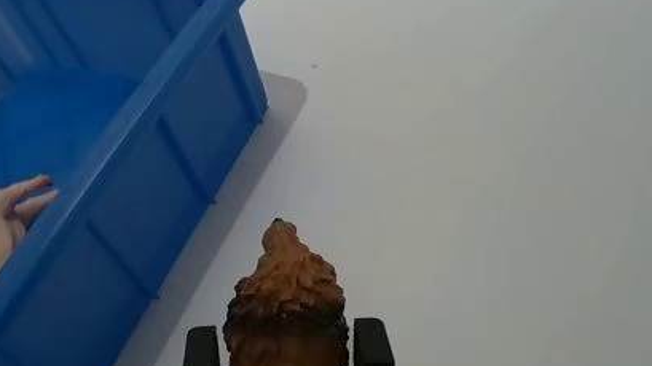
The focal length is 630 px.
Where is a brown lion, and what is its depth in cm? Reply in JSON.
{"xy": [287, 331], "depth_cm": 15.8}
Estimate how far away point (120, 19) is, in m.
0.29
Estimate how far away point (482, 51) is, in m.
0.28
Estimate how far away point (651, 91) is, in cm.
24.4
